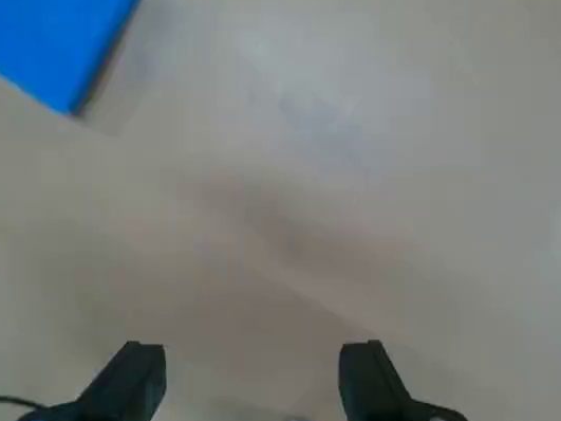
i need the depth for the point at (242, 99)
a) 0.16 m
b) 0.45 m
c) 0.27 m
b
In this picture, how far from the camera is the point at (180, 175)?
a) 0.47 m
b) 0.25 m
a
Estimate how far from the lens the point at (469, 186) is.
a) 0.21 m
b) 0.45 m
c) 2.14 m
d) 0.98 m
b
If I'm looking through this camera, how far away is the point at (93, 182)?
a) 0.48 m
b) 0.99 m
a
Depth reading at the point at (267, 84)?
a) 0.45 m
b) 0.29 m
a
The point at (405, 187) is how far from the camera?
a) 0.29 m
b) 0.45 m
b
